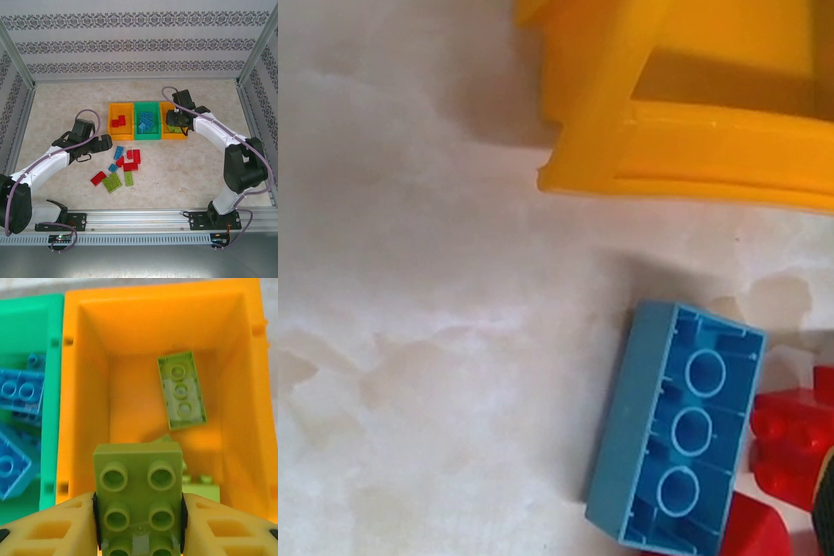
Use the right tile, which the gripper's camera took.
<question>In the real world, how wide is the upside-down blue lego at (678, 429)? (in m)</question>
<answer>Approximately 0.037 meters.</answer>
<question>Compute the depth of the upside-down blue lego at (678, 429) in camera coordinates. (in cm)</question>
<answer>Looks like 18.5 centimeters.</answer>
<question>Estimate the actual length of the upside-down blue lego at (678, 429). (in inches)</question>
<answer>That's around 2.5 inches.</answer>
